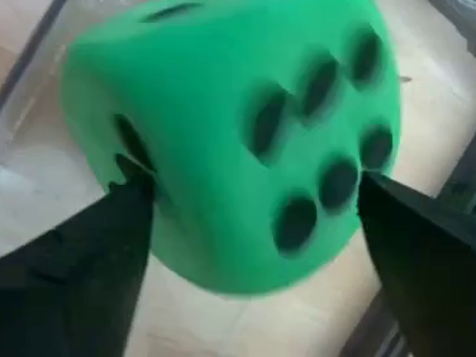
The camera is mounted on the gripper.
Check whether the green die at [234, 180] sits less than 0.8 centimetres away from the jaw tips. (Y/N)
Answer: N
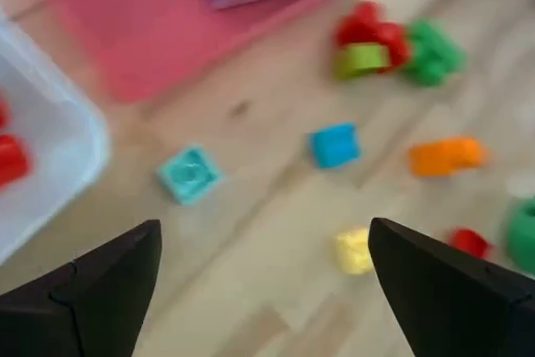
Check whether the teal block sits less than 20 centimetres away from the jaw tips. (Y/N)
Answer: Y
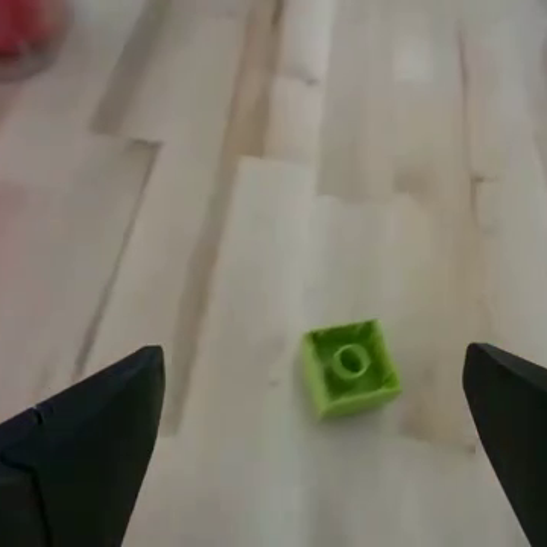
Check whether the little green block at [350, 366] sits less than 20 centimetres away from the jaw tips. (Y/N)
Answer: Y
